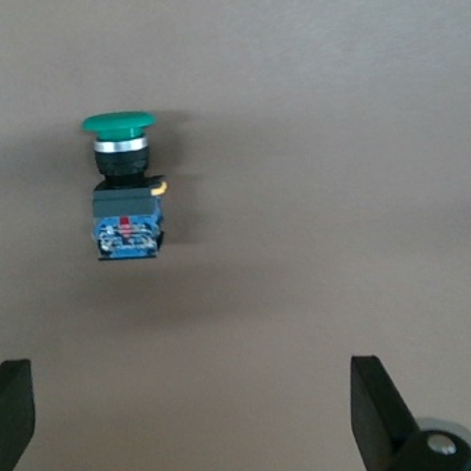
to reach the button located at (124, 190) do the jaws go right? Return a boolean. False
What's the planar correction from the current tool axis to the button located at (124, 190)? Left 42 mm / up 35 mm.
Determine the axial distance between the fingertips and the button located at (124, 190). 127 mm.
